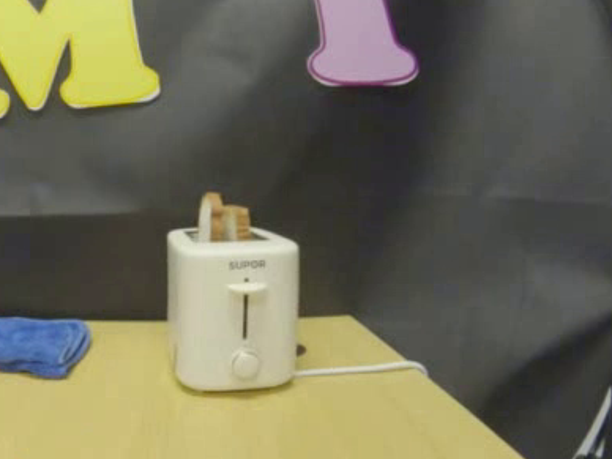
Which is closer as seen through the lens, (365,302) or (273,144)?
(273,144)

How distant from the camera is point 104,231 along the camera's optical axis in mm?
672

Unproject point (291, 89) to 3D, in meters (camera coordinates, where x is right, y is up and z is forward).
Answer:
(-0.007, 0.208, 0.659)

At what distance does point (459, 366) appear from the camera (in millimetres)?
716

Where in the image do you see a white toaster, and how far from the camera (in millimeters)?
[232, 306], 470 millimeters

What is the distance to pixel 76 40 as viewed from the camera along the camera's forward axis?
0.656m

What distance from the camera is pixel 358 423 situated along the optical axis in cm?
43.2

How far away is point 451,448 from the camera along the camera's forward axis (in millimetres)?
383

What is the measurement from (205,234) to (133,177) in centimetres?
18.8

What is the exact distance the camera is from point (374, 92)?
663 millimetres

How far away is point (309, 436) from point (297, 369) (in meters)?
0.152

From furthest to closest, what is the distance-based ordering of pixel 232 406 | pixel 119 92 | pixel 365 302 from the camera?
pixel 365 302
pixel 119 92
pixel 232 406

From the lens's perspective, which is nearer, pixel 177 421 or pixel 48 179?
pixel 177 421

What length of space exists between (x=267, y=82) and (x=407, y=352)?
0.467m

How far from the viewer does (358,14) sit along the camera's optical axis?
0.634 m

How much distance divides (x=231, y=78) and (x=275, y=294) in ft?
1.166

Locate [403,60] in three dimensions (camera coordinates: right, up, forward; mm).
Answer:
(154, 247, 644)

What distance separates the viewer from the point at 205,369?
18.62 inches
